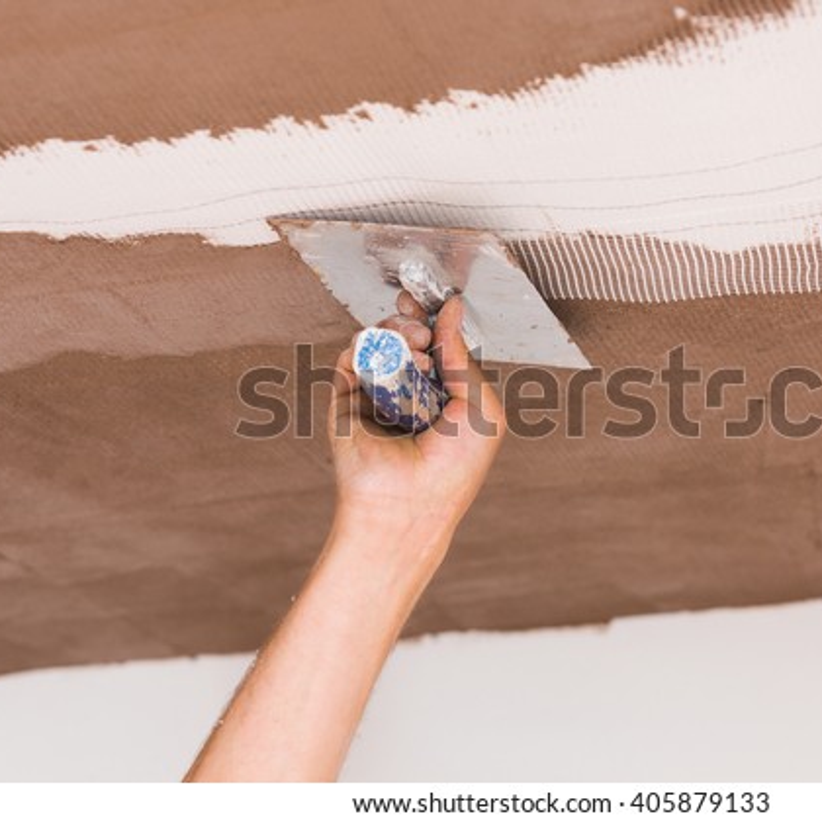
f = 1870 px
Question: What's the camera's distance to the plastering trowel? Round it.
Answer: 1.3 m

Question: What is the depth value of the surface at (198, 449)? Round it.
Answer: 1.6 m

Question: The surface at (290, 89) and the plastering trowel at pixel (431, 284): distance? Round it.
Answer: 0.2 m

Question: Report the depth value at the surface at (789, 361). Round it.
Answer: 1.4 m

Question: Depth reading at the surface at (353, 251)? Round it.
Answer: 1.3 m

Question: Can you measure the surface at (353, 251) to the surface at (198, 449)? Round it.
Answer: 0.4 m

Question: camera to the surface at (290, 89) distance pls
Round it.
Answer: 1.1 m

